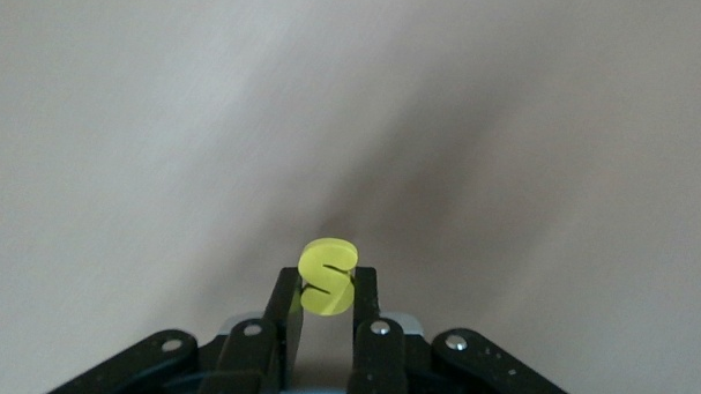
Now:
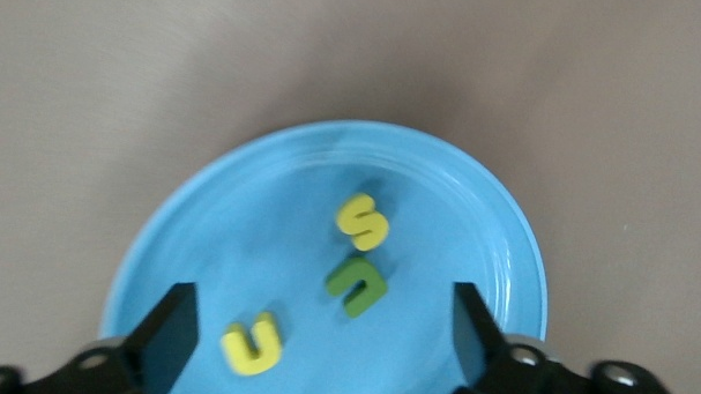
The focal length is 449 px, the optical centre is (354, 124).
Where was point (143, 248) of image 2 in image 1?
out of view
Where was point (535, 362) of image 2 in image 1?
on the gripper
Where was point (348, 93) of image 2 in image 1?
[305, 346]
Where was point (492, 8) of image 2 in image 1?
[452, 261]
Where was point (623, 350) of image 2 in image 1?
out of view
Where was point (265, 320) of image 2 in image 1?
out of view
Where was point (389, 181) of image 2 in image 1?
out of view
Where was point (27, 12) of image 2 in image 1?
[16, 285]
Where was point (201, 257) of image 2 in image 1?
out of view
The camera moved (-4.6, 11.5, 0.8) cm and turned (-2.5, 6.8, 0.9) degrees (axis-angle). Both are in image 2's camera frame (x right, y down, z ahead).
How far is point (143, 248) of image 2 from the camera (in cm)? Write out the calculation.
Match in image 1: out of view, so can't triangulate
Depth by eye ~ 18.0 cm
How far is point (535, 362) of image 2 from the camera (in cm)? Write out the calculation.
Match in image 1: it moves with the camera, so can't triangulate
Depth by eye ~ 10.2 cm
